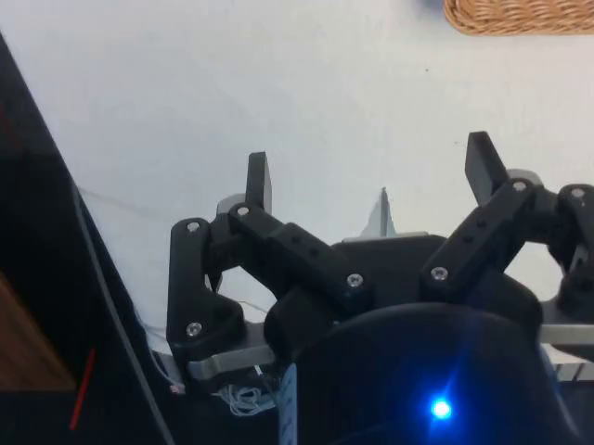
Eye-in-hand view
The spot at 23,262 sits 72.4 in from the camera.
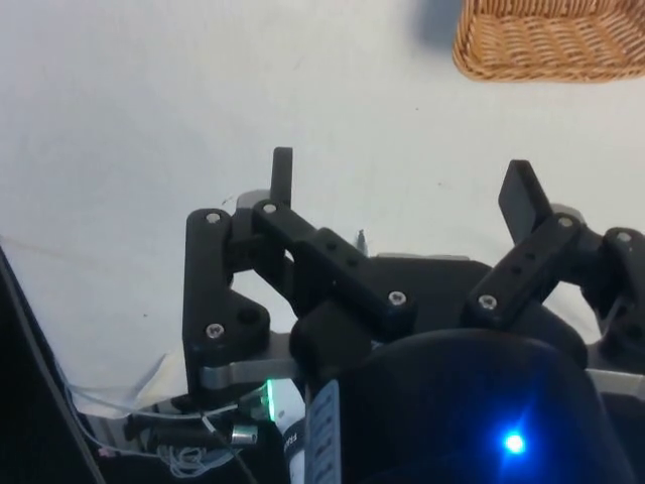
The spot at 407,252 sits 28.4 in from the camera.
